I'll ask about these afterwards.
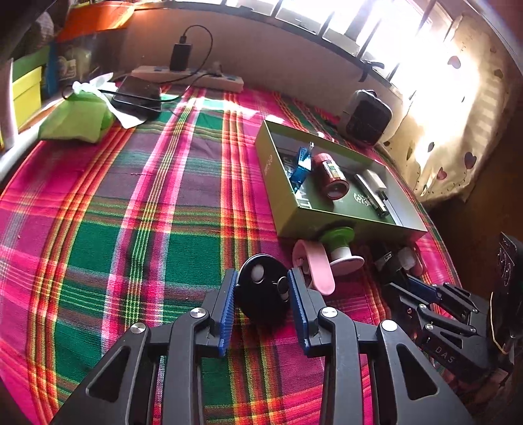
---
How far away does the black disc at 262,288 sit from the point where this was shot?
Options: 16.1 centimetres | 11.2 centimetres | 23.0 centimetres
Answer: 11.2 centimetres
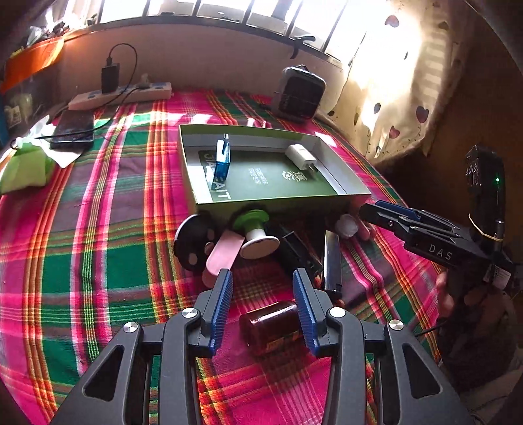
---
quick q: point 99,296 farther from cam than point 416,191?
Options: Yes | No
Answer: No
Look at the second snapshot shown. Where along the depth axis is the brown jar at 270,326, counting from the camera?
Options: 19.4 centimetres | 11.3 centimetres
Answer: 11.3 centimetres
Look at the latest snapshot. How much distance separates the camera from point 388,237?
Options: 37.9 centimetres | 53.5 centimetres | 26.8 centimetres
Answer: 26.8 centimetres
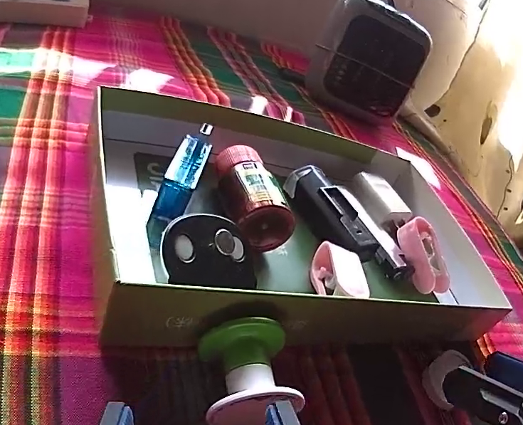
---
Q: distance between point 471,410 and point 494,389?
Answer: 1.5 centimetres
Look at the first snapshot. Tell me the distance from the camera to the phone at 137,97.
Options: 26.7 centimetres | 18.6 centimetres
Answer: 18.6 centimetres
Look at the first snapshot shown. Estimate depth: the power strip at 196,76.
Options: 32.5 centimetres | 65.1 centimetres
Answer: 32.5 centimetres
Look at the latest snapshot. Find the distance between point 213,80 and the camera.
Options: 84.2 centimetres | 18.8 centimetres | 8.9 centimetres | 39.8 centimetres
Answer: 39.8 centimetres
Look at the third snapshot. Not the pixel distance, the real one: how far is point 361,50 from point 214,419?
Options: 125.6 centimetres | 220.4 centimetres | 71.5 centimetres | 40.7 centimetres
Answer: 40.7 centimetres
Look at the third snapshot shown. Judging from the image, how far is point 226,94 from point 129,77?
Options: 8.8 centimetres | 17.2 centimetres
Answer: 8.8 centimetres
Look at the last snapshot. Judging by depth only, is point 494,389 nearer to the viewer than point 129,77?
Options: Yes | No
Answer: Yes
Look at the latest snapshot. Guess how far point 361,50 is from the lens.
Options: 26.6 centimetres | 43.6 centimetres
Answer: 43.6 centimetres
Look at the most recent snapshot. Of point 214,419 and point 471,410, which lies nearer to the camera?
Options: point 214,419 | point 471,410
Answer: point 214,419
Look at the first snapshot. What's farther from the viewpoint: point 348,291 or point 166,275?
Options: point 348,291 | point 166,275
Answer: point 348,291
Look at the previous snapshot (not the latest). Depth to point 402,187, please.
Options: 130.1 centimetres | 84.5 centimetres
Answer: 84.5 centimetres
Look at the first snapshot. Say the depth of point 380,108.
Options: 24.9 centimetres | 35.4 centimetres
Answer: 35.4 centimetres
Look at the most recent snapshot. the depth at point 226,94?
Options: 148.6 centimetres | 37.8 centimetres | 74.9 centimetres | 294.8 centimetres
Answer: 37.8 centimetres
